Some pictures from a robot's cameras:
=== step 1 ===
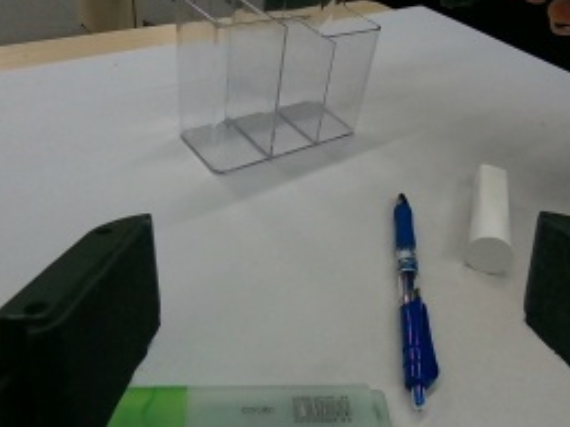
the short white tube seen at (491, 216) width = 0.02 m.
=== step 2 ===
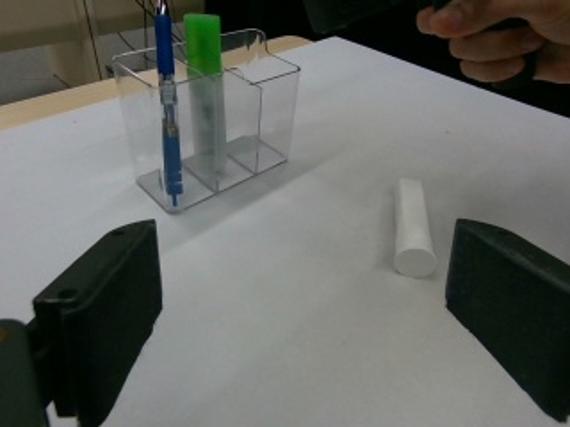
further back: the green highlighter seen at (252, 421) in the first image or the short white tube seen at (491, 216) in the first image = The short white tube.
